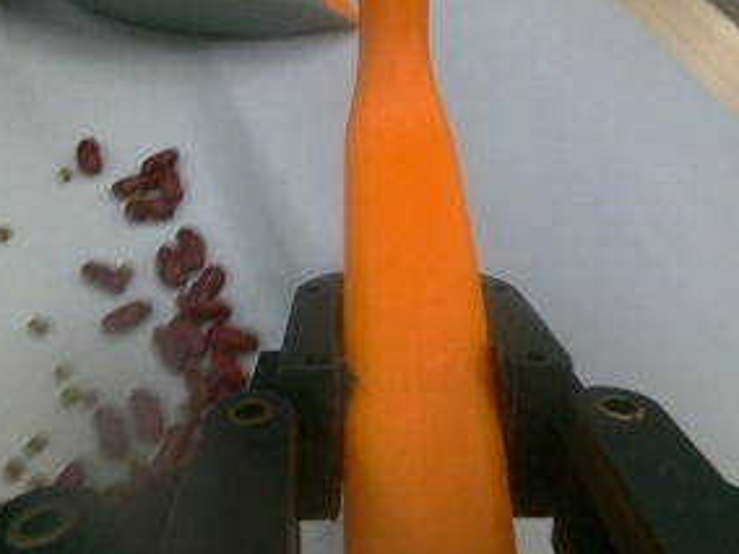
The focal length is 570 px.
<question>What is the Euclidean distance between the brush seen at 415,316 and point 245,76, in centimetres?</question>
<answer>19.9 centimetres</answer>
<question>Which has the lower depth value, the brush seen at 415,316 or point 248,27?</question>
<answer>the brush seen at 415,316</answer>
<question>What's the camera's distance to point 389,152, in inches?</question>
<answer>3.6 inches</answer>
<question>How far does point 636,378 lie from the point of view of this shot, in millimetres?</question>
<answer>190 millimetres</answer>
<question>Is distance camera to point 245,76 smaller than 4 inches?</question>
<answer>no</answer>
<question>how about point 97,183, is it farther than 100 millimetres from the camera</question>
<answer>yes</answer>
